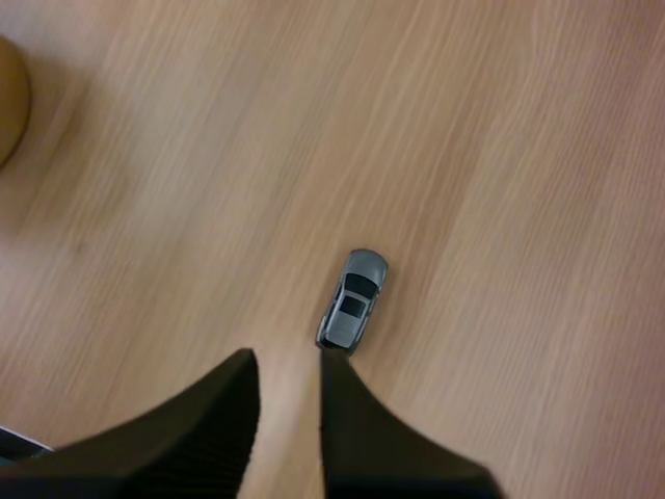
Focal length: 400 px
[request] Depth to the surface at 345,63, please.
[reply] 27.8 centimetres
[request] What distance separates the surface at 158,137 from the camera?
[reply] 27.5 centimetres
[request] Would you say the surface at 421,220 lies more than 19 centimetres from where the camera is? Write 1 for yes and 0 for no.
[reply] 1
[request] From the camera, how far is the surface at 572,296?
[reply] 26.2 centimetres
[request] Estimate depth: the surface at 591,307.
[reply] 26.1 centimetres
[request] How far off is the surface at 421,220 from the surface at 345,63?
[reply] 12.1 centimetres
